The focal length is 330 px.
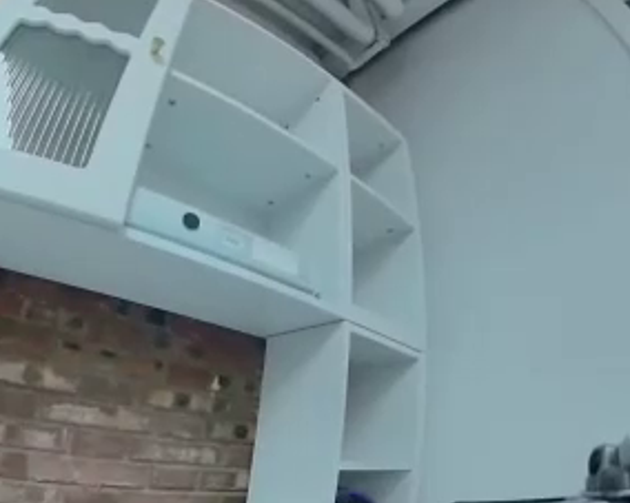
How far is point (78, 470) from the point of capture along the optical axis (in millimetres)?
432

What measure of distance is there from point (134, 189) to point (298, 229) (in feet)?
1.442

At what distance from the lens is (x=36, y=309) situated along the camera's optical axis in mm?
494

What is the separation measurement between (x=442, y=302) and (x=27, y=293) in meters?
1.084

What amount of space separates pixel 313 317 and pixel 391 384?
326 mm

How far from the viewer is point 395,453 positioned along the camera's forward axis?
2.303ft

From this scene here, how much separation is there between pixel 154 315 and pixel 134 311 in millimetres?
47

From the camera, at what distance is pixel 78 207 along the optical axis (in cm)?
32.9

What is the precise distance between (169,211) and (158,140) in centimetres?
31.3

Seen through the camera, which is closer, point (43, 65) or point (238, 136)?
point (43, 65)

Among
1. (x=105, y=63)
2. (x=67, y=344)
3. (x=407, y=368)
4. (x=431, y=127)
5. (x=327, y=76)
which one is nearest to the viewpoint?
(x=105, y=63)

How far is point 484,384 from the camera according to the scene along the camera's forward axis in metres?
0.854

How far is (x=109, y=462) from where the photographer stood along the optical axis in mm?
482

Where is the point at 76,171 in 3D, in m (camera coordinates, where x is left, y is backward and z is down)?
(0.271, -0.343, -0.113)

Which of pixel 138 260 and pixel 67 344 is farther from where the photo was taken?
pixel 67 344

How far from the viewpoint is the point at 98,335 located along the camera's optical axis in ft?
1.859

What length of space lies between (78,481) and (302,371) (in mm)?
508

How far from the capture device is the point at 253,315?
0.633 metres

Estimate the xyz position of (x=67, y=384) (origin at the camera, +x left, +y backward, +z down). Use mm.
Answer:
(465, -485, 237)

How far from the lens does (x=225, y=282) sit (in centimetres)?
49.7

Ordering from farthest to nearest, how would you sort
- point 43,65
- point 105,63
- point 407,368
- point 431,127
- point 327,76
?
point 431,127 → point 327,76 → point 407,368 → point 105,63 → point 43,65

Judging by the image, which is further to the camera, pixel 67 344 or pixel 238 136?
pixel 238 136

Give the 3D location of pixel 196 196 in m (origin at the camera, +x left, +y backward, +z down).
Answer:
(0.267, -0.768, -0.138)
